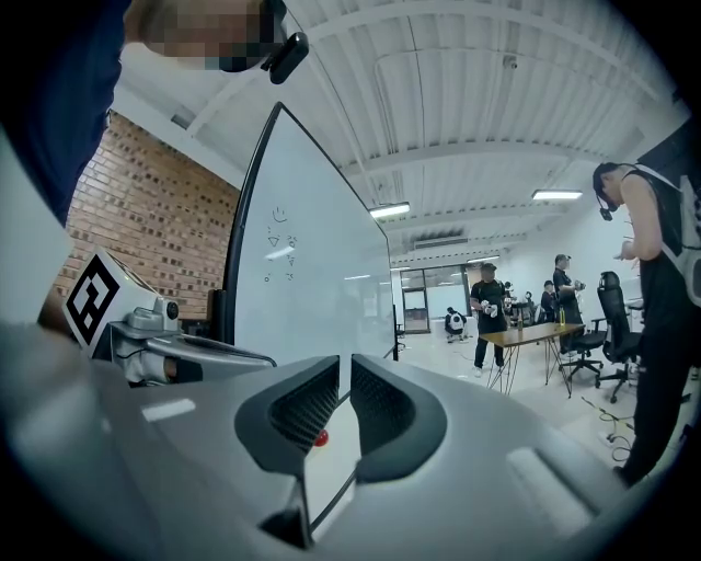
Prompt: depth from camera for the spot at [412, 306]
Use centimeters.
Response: 410.1 centimeters

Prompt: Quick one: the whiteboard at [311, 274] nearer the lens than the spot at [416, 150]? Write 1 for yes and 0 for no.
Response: 1

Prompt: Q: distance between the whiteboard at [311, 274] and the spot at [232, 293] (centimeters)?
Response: 20.7 centimeters

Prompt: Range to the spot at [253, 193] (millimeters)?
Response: 264 millimeters

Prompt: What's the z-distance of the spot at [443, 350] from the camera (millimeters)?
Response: 2952 millimeters

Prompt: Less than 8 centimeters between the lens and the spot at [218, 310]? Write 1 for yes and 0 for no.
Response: 0

